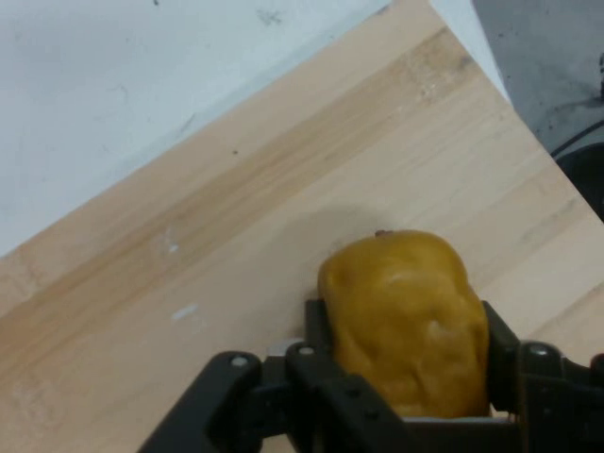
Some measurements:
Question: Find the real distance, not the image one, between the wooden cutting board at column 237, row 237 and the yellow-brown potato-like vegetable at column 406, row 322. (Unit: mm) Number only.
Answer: 94

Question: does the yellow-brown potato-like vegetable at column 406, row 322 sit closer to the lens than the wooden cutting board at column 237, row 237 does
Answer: yes

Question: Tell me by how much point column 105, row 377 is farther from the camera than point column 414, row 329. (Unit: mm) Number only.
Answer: 64

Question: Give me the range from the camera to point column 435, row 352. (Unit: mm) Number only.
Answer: 151

